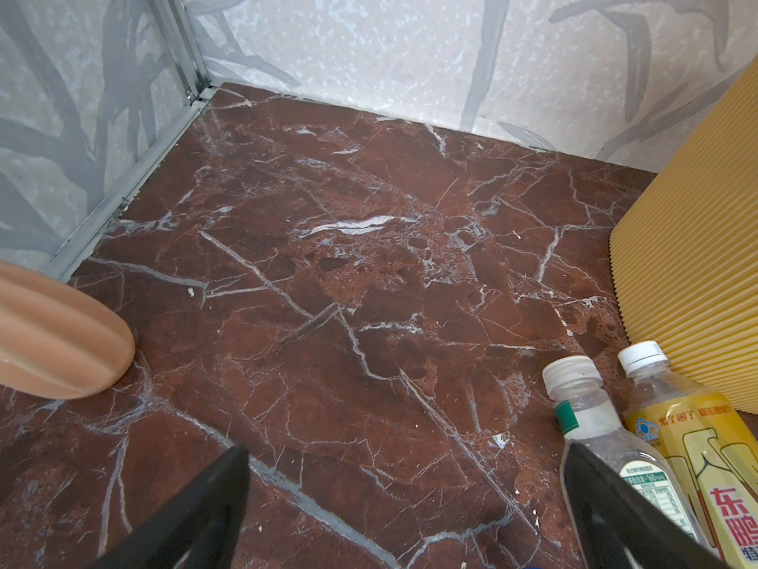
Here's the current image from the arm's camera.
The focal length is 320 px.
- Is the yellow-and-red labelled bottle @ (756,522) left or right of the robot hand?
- right
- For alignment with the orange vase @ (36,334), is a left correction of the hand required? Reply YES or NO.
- YES
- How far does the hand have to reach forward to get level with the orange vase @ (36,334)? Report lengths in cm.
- 8 cm
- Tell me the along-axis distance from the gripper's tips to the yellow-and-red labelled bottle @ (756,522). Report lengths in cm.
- 4 cm
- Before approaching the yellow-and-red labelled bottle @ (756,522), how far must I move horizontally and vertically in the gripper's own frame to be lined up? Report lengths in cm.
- right 20 cm / down 11 cm
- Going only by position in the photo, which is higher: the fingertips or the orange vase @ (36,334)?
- the orange vase @ (36,334)
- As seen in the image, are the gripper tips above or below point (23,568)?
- above
